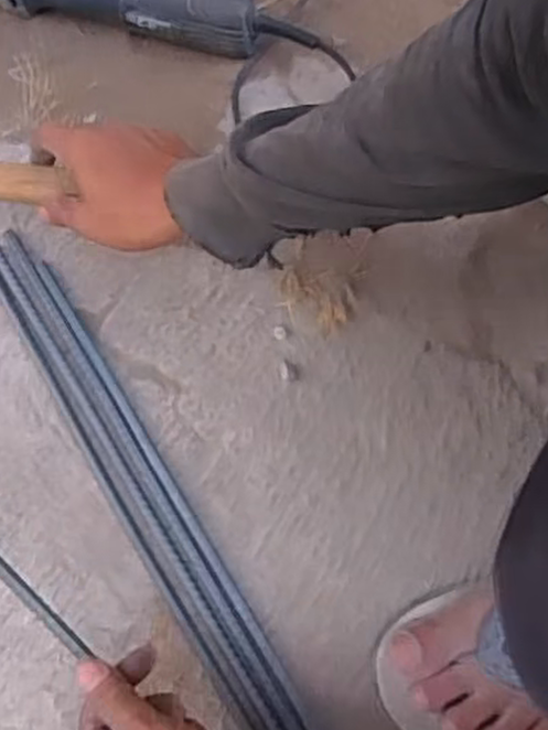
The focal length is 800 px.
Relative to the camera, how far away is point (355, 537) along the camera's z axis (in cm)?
56.8

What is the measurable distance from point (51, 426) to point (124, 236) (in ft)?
0.555

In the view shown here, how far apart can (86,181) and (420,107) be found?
227mm

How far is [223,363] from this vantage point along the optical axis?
60.9 cm

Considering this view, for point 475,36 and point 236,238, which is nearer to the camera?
point 475,36

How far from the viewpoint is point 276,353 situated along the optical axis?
61.2 centimetres

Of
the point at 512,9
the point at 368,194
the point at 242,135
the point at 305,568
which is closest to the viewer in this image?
the point at 512,9

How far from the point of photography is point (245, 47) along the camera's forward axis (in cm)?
66.4

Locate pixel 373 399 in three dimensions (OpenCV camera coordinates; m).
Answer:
(0.074, 0.025, 0.603)

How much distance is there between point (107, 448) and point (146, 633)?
12.7cm

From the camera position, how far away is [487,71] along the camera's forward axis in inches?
13.77

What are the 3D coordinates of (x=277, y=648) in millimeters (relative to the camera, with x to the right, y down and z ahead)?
(2, 187, 552)

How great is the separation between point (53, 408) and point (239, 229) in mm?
212

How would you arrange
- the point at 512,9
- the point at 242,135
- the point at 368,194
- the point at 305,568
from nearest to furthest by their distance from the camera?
1. the point at 512,9
2. the point at 368,194
3. the point at 242,135
4. the point at 305,568

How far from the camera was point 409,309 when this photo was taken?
24.64 inches

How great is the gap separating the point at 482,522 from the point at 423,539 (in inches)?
1.72

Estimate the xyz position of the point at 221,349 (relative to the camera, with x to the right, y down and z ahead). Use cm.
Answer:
(-4.0, -1.3, 61.1)

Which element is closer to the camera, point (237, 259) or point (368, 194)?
point (368, 194)

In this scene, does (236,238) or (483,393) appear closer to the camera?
(236,238)

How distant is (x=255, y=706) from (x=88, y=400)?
235 mm

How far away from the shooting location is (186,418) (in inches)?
23.41

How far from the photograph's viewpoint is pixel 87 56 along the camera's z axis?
26.63 inches

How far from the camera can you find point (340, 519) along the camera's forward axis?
0.580 meters
